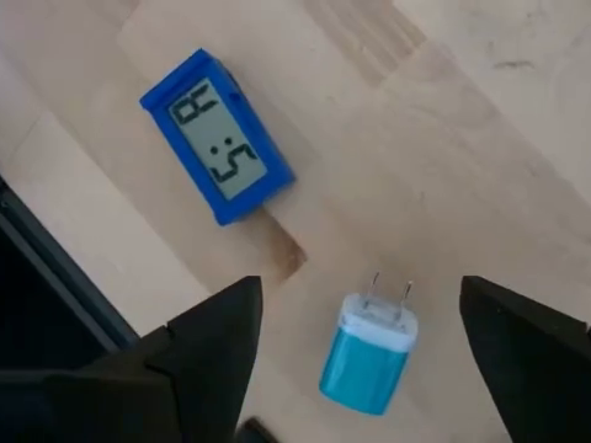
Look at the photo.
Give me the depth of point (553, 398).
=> The camera's distance to point (553, 398) comes out to 2.6 inches.
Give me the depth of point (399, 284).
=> The camera's distance to point (399, 284) comes out to 6.3 inches.
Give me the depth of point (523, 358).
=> The camera's distance to point (523, 358) comes out to 3.0 inches.
